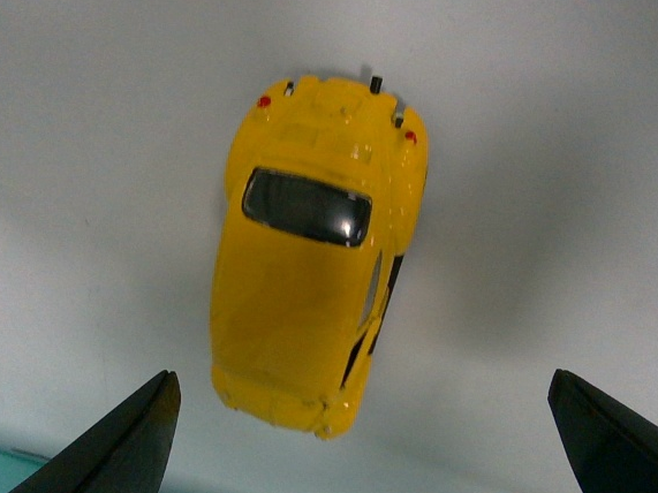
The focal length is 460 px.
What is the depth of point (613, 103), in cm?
9.4
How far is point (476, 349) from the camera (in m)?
0.14
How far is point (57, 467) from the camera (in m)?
0.07
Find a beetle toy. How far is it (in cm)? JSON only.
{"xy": [310, 259], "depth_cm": 8.8}
